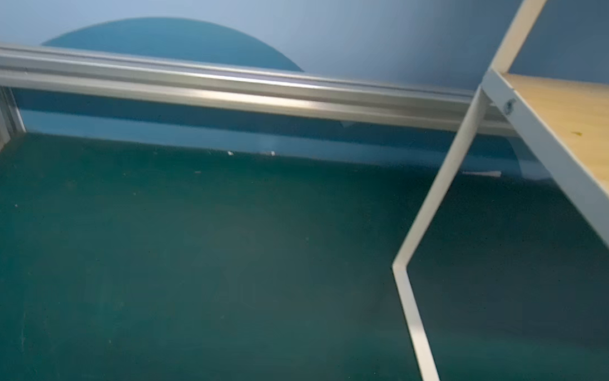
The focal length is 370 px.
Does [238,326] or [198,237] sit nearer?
[238,326]

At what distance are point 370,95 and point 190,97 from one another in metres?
0.18

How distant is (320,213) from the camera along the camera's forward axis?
394 mm

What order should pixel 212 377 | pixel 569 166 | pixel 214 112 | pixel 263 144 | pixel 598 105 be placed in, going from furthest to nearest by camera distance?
pixel 263 144, pixel 214 112, pixel 598 105, pixel 212 377, pixel 569 166

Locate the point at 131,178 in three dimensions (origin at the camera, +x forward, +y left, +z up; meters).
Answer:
(0.378, 0.184, 0.013)

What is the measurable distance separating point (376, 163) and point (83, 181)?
0.33m

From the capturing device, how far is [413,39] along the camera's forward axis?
447mm

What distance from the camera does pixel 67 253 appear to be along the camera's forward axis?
286mm

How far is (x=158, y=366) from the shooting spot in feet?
0.76

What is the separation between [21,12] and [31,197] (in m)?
0.18

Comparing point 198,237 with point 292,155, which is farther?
point 292,155

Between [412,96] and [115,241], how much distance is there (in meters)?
0.31

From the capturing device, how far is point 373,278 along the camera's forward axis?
1.111 ft

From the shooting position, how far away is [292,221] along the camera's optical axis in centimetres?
37.5

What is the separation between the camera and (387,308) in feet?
1.03

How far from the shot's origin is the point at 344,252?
1.169 ft

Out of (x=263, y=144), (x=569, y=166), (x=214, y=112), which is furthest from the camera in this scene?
(x=263, y=144)

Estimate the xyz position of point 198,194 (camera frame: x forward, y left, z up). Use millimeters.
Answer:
(379, 110, -4)

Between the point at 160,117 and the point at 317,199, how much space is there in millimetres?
200

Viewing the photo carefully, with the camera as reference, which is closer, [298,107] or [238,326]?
[238,326]

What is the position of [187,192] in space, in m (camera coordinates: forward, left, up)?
(0.377, 0.122, -0.002)

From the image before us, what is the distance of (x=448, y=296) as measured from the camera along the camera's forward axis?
34.1 centimetres

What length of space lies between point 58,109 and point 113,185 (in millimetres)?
126
